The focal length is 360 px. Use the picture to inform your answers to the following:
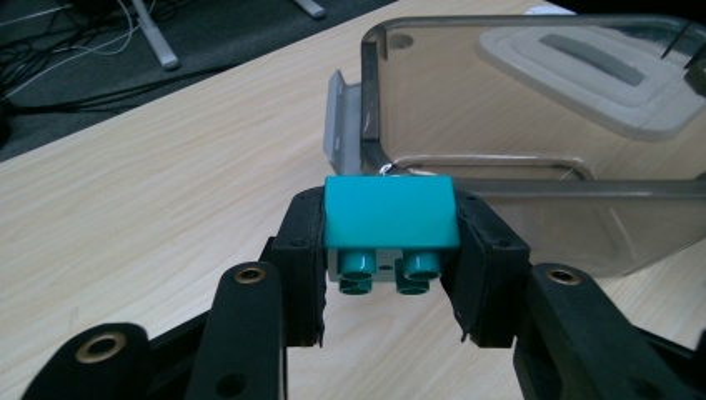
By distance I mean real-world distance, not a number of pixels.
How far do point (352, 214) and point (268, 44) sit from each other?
69.24 inches

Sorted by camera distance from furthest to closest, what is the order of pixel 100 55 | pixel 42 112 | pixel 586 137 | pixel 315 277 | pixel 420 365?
pixel 100 55, pixel 42 112, pixel 586 137, pixel 420 365, pixel 315 277

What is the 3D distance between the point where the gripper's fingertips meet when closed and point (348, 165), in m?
0.100

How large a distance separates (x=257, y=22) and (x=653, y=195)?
6.337 feet

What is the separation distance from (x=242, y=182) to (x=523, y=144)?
0.269 m

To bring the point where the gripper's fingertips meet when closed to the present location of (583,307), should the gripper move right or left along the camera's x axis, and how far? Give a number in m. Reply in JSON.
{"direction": "right", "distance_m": 0.030}

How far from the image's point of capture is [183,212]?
1.054 ft

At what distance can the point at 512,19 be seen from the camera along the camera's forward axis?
26.3 cm

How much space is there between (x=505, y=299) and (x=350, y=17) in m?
1.928

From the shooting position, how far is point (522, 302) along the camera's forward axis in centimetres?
7.4

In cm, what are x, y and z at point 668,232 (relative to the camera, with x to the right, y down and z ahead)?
(17.9, 1.8, 20.3)

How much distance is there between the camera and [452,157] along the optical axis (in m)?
0.350

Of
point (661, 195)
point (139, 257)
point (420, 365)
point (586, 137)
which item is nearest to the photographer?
point (661, 195)

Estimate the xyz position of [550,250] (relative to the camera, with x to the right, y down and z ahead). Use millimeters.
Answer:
(126, 32, 229)

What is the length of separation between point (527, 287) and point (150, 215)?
32.8cm

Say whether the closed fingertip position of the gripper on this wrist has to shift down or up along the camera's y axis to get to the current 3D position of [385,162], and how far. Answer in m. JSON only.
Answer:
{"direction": "up", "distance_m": 0.026}

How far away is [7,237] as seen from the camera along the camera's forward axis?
0.311 meters

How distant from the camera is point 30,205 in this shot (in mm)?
331

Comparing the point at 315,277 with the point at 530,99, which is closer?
the point at 315,277

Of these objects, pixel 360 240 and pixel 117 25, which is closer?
pixel 360 240

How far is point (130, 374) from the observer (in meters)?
0.052

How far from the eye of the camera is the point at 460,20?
26.4 centimetres

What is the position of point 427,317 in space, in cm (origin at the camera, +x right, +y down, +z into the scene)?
(5.3, 8.4, 25.9)

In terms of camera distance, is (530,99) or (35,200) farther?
(35,200)

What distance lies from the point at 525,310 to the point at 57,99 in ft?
6.208

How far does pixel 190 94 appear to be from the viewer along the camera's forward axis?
0.428 meters

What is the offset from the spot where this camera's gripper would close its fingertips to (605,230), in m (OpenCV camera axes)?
(0.132, 0.010, 0.088)
